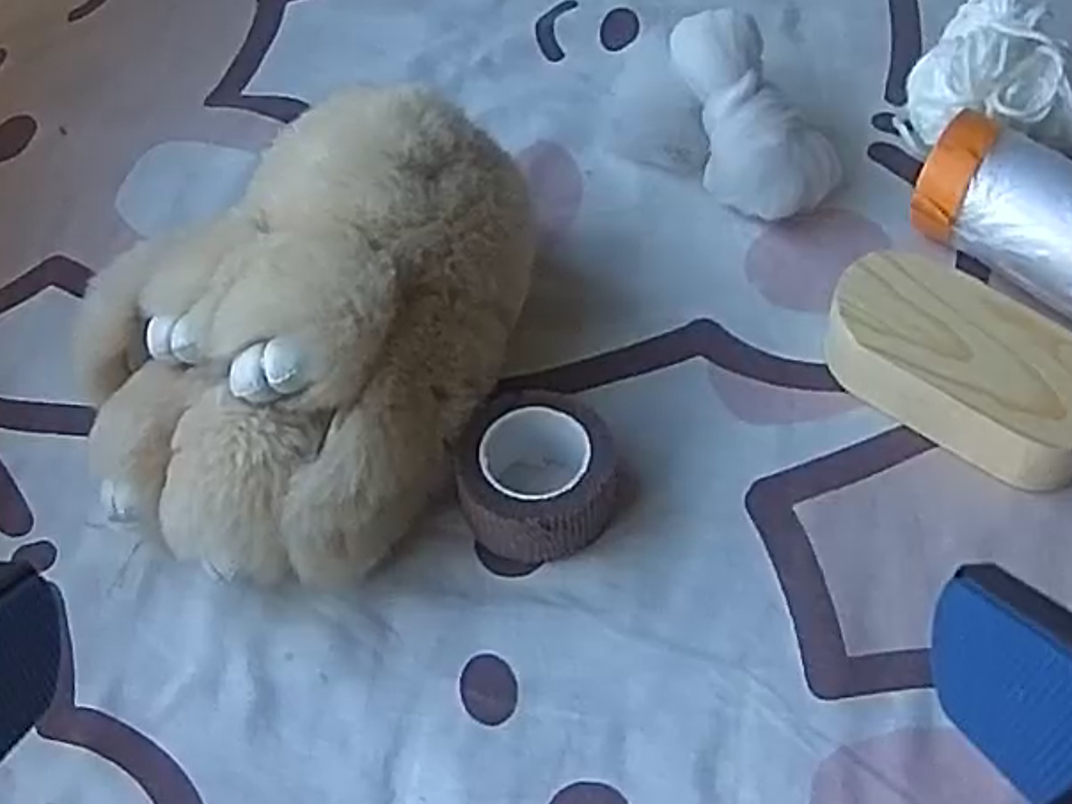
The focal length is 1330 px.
A person stands in front of the camera, facing it. Which of their hands, left or right, is farther from the wooden oval box located at (971, 394)? right
Measuring distance in pixels from the image's bottom edge, which of the brown tape roll located at (540, 483) or the white yarn ball located at (1007, 75) is farther? the white yarn ball
Suppose the beige plush toy located at (323, 323) gets carried past the white yarn ball located at (1007, 75) to its far side. Would it go left or right across the image? right
Name the side of the brown tape roll located at (540, 483) where the white yarn ball located at (1007, 75) isn't, left or right. left
Wiping the photo from its right edge toward its left edge, which gets reached sooner, the beige plush toy located at (323, 323) or the brown tape roll located at (540, 483)? the brown tape roll
For a grab at the centre of this view, which way should the robot correct to get the white knotted cloth located at (749, 137), left or right? right
